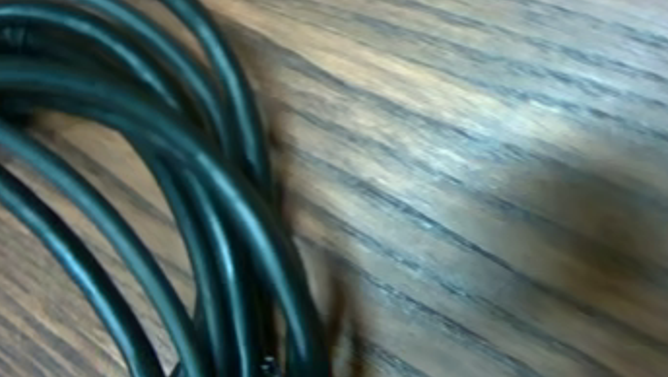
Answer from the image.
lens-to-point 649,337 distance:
87 millimeters.
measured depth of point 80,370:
119 millimeters.
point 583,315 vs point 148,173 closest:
Point 583,315.
